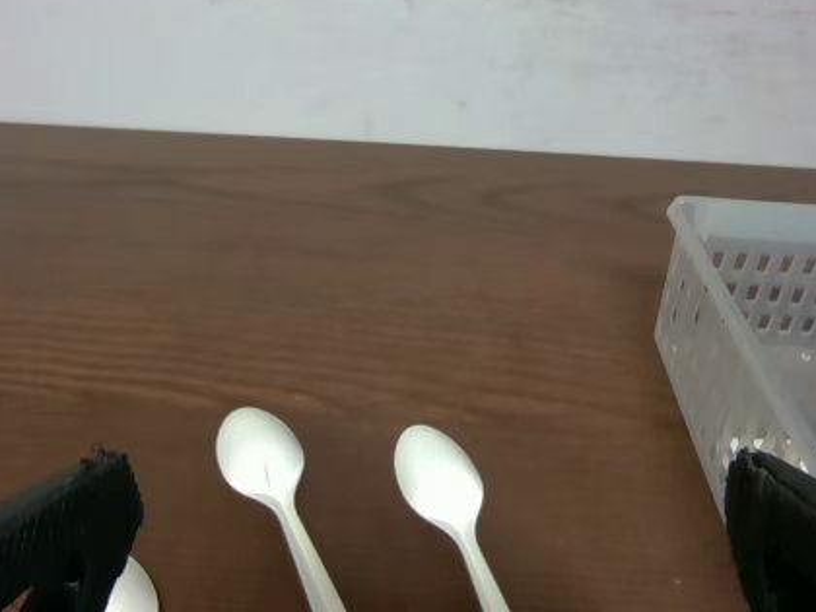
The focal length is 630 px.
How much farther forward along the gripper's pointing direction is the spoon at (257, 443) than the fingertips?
Roughly 6.2 inches.
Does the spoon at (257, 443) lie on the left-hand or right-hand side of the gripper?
The answer is left.
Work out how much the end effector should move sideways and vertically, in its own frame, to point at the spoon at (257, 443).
It's 3.1 inches left and 5.3 inches down in the gripper's frame.
